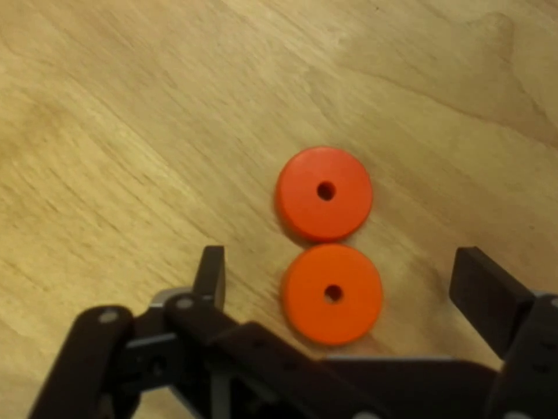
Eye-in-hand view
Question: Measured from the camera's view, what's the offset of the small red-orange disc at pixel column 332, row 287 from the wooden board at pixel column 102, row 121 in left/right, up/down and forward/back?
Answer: 9cm to the right / 6cm down / 1cm back.

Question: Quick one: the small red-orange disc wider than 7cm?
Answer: Nope.

